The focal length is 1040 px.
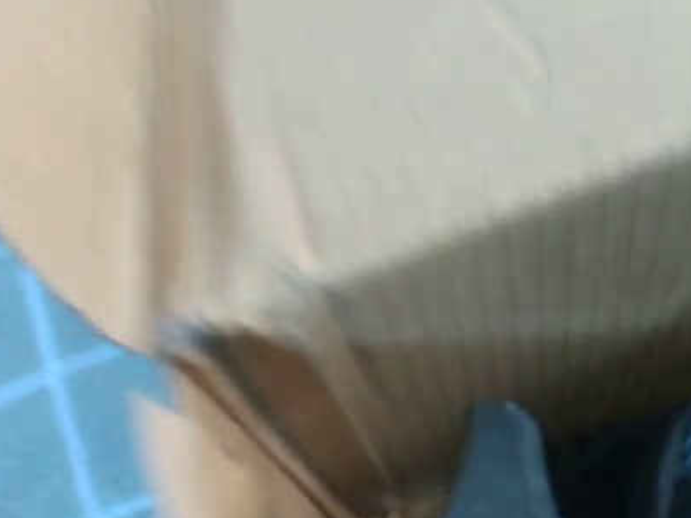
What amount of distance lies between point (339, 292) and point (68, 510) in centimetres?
15.4

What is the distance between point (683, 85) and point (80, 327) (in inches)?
7.33

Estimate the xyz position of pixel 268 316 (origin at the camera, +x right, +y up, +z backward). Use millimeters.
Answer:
(-10, -7, -130)

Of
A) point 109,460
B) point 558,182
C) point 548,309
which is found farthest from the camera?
point 109,460

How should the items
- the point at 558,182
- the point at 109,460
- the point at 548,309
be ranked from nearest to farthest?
the point at 558,182 < the point at 548,309 < the point at 109,460

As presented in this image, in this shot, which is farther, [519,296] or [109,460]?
[109,460]

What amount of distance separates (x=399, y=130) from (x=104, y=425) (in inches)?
6.01

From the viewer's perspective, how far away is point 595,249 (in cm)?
13.9

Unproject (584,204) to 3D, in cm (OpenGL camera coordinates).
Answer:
(3.0, 0.7, -12.9)

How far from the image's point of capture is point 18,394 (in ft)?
0.887

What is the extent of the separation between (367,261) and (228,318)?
18 millimetres

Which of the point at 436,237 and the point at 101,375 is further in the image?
the point at 101,375

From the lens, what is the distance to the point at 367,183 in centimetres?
13.4

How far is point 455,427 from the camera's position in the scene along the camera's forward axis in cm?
18.0

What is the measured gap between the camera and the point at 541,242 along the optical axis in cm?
13.3

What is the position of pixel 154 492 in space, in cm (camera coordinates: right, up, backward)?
(-4.6, -5.7, -25.5)

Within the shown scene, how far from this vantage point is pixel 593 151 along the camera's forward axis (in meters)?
0.128

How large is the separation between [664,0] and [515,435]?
7.1 cm

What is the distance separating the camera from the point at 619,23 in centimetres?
14.1

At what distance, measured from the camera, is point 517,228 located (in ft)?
0.424

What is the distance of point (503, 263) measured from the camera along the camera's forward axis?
13.5 centimetres

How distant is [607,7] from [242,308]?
0.212 ft
